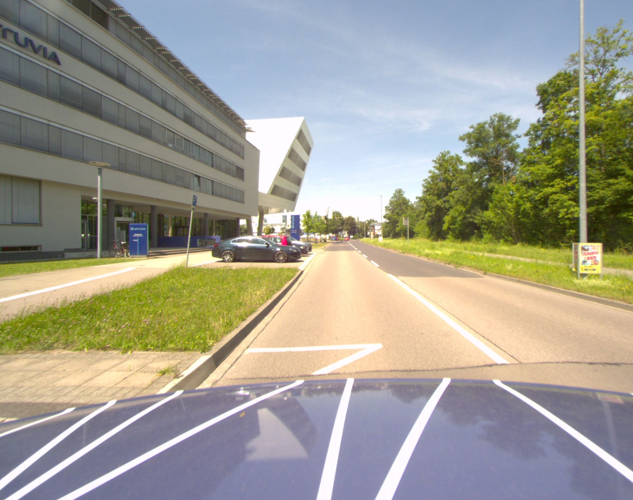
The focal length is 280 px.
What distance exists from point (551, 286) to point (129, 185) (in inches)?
1058

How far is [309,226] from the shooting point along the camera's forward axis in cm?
4080

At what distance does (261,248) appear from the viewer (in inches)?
615

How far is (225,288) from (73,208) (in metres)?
18.2

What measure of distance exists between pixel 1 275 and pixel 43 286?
4.16 m

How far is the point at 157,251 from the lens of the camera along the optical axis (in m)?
23.2

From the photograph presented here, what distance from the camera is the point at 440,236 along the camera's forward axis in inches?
2094

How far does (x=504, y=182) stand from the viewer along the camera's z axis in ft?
109

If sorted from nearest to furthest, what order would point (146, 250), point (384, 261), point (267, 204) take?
point (384, 261)
point (146, 250)
point (267, 204)

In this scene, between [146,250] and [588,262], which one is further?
[146,250]

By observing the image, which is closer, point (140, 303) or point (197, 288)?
point (140, 303)

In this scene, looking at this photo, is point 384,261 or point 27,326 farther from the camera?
point 384,261

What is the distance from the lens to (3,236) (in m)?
17.4

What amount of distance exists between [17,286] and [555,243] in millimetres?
31274

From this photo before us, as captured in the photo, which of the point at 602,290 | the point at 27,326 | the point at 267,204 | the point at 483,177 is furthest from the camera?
the point at 267,204

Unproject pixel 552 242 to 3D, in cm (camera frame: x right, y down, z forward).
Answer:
(2005, -62, 2185)

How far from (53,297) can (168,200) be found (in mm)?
21511

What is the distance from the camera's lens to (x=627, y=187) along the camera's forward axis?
1652 cm

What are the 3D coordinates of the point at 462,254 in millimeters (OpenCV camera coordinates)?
(8226, 255, 15057)

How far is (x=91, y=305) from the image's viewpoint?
628 centimetres

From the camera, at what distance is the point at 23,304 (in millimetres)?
7209

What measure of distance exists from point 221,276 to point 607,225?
87.3 ft

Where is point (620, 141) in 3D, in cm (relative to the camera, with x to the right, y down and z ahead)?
(1964, -695, 1582)
